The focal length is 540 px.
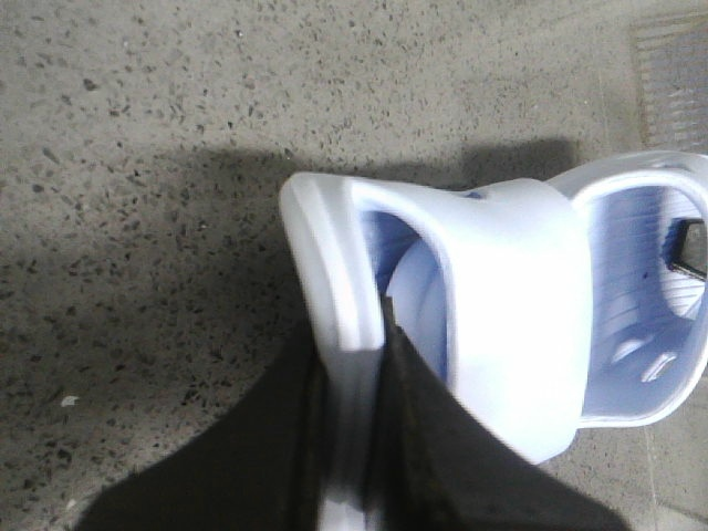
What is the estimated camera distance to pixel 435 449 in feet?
0.235

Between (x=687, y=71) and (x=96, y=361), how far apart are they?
58.6cm

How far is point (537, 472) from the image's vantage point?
0.224ft

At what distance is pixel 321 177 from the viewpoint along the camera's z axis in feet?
0.434

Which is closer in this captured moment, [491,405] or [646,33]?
[491,405]

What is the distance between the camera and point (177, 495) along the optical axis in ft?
0.192

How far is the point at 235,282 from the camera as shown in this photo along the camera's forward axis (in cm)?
16.7

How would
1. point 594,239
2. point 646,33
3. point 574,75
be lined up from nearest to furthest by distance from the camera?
point 594,239 → point 574,75 → point 646,33

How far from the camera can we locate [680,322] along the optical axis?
0.896 ft

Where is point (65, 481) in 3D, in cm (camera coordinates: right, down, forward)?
(-6.9, 5.8, 13.1)

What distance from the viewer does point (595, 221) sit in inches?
9.73

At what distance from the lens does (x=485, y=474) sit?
6.6cm

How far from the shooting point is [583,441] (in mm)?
319

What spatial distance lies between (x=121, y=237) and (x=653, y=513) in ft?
1.357

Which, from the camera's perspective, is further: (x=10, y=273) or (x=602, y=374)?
(x=602, y=374)

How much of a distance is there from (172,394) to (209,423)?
0.048 ft

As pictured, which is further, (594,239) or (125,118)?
(594,239)

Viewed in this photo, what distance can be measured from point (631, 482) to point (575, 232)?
10.07 inches

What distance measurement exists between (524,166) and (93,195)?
226 mm

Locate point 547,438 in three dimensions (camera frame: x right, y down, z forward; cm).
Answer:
(6.5, 6.7, 18.5)

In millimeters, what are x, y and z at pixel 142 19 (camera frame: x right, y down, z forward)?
(-59, -62, 153)

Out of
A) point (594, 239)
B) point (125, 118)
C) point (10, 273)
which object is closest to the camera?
point (10, 273)

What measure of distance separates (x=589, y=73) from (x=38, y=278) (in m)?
0.355
